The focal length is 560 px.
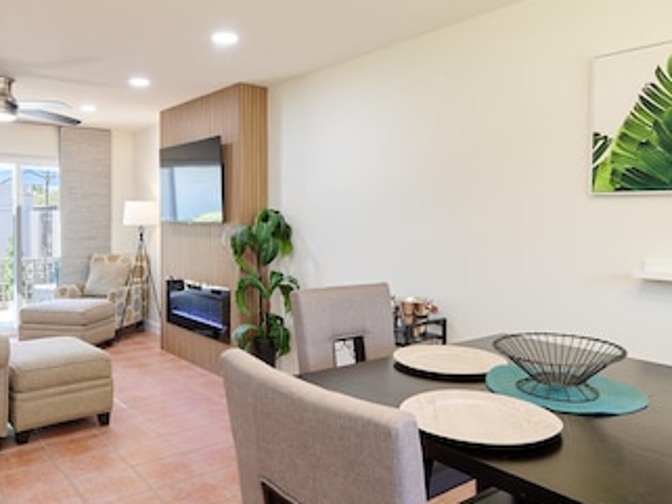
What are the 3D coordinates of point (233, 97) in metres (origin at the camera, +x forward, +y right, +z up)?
(4.51, -0.85, 1.28)

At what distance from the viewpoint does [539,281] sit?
2811 mm

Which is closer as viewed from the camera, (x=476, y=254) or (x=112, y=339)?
(x=476, y=254)

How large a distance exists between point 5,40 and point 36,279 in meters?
3.86

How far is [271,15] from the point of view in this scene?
2.97m

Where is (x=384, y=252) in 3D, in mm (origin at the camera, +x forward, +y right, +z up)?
(3652, 304, 6)

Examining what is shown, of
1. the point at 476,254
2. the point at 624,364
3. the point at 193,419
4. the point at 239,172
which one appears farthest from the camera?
the point at 239,172

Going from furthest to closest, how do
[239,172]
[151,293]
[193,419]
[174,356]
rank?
1. [151,293]
2. [174,356]
3. [239,172]
4. [193,419]

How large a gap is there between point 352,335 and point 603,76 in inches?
63.3

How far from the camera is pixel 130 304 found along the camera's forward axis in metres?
6.28

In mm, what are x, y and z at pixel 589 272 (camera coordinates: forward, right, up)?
(2624, 1157, -92)

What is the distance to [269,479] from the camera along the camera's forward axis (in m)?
1.09

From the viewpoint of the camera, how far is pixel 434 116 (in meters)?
3.28

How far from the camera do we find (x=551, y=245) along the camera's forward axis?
2754mm

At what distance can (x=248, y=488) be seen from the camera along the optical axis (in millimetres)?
1179

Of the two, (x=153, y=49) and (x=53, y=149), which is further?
(x=53, y=149)

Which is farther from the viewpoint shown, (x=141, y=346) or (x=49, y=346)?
(x=141, y=346)

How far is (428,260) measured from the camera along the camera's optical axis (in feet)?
11.0

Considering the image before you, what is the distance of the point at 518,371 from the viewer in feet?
5.73

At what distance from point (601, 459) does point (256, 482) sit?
27.5 inches

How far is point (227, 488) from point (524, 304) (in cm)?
177

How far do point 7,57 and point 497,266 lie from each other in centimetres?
344

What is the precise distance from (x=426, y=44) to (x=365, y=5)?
61cm
